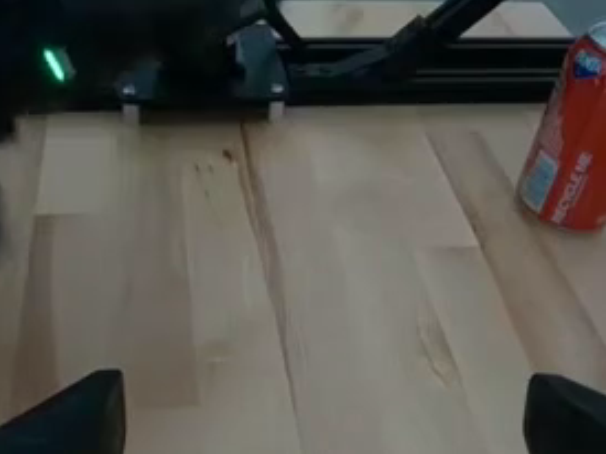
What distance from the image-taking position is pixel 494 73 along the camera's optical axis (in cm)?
59.8

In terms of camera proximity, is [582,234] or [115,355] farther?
[582,234]

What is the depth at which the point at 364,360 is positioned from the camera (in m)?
0.380

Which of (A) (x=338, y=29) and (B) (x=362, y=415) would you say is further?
(A) (x=338, y=29)

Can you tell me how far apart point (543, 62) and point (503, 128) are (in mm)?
97

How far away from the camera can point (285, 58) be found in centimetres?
58.7

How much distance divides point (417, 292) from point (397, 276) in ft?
0.052

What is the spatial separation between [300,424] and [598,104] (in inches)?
9.77

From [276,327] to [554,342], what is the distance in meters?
0.157

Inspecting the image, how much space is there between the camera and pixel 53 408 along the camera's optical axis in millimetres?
87

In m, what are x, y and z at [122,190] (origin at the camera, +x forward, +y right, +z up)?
(0.469, -0.119, 0.023)

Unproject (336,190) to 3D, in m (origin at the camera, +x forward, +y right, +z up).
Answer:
(0.489, 0.022, 0.024)

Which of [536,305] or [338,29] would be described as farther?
[338,29]

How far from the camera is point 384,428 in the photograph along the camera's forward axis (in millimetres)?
348

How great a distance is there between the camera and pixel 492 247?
45.9 centimetres

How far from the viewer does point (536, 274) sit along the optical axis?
0.443 metres

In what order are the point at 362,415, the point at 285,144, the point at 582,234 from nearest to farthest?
the point at 362,415, the point at 582,234, the point at 285,144

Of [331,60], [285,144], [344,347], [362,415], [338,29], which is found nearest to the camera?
[362,415]

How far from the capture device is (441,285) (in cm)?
42.9

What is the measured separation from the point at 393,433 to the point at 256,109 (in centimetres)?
29.0

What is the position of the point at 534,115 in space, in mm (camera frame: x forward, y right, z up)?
(585, 184, 88)

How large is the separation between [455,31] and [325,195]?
167 mm

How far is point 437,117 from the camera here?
569 millimetres
